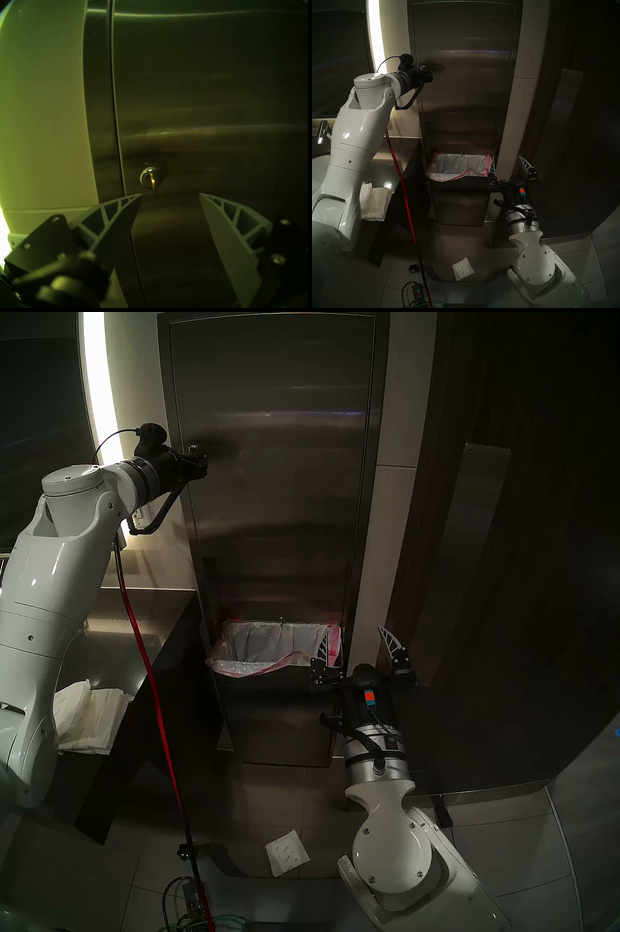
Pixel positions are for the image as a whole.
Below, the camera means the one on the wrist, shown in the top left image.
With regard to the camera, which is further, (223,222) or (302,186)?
(302,186)

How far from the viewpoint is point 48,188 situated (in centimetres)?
14.1

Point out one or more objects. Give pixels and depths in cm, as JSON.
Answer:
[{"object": "small round silver lock cylinder", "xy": [145, 175], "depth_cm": 14.2}]

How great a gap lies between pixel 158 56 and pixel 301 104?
0.178 meters

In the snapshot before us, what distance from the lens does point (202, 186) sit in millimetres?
151

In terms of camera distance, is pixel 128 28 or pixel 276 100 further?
pixel 276 100

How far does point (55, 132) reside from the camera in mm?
134

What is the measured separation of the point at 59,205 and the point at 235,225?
0.155 metres

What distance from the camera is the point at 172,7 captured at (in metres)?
0.120

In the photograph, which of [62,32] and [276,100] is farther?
[276,100]

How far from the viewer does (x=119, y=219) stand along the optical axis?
0.090m

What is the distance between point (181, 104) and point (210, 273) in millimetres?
214

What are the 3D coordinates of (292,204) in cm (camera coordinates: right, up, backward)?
(16.7, -6.2, -14.6)

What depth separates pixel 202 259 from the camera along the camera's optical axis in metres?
0.167

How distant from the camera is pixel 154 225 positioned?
153 millimetres

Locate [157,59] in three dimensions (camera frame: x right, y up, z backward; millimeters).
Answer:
(2, 84, -127)

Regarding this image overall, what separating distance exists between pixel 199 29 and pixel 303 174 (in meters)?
0.198

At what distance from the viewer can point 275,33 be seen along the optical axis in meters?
0.129
